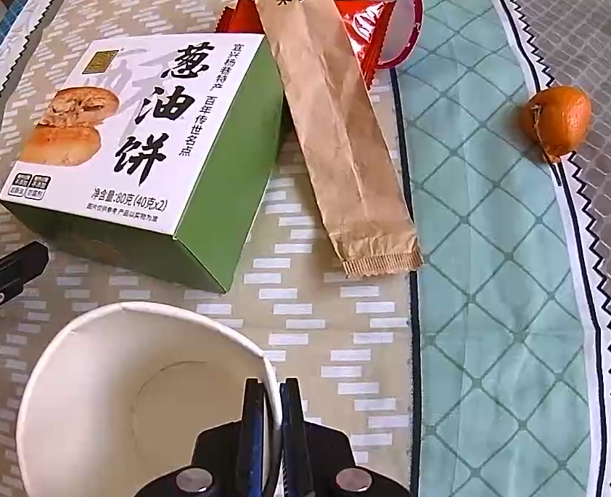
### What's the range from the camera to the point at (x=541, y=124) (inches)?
Depth: 7.6 inches.

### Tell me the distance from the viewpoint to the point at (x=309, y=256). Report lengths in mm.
198 millimeters, roughly.

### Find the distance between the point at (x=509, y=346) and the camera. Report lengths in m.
I'd estimate 0.169 meters.

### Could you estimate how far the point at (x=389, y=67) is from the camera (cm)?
Close to 22.7 centimeters.

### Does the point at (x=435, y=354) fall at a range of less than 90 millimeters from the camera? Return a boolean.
False

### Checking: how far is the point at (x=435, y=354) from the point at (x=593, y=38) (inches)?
My estimate is 9.5 inches.

